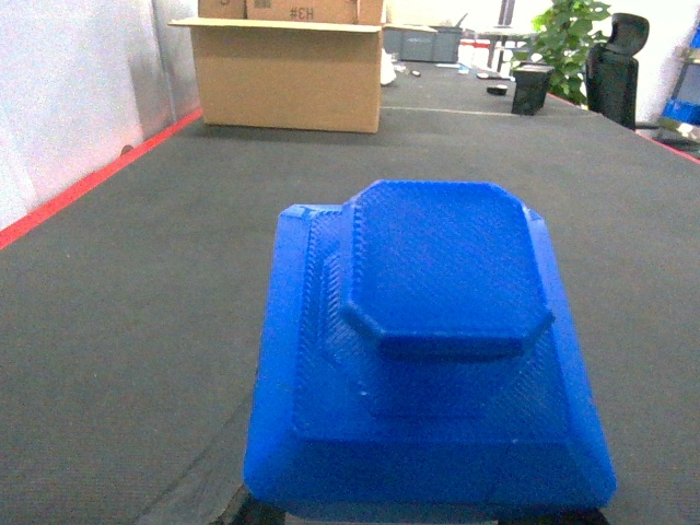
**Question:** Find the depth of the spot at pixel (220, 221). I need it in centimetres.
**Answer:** The spot at pixel (220, 221) sits about 67.3 centimetres away.

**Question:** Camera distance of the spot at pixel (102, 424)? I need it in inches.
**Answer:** It's 13.6 inches away.

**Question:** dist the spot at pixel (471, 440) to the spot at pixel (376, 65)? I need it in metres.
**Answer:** Best guess: 1.130 metres.

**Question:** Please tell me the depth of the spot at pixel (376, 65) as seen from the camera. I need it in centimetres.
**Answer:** Approximately 106.2 centimetres.

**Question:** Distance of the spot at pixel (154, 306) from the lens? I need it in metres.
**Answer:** Its depth is about 0.477 metres.

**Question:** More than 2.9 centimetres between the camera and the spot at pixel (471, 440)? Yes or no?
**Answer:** Yes

